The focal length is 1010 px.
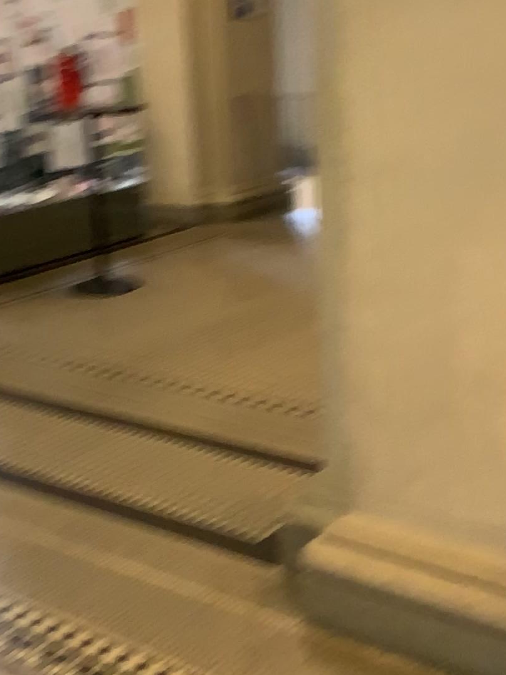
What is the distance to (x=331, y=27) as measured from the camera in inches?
88.3

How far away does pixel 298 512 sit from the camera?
122 inches

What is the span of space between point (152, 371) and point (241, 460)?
3.87 feet

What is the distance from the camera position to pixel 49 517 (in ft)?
10.8

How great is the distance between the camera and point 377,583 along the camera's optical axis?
246cm

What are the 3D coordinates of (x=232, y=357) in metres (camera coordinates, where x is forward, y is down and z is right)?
(4.87, 0.09, -0.10)

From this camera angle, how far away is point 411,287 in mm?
2298

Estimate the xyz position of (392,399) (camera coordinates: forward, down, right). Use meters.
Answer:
(2.40, 0.15, 0.33)

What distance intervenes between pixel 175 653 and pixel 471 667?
722 mm

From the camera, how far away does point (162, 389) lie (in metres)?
4.45

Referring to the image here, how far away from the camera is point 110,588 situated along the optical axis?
285cm

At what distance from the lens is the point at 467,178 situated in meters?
2.15

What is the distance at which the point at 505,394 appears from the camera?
2.24m

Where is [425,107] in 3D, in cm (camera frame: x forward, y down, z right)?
(216, -49, 37)
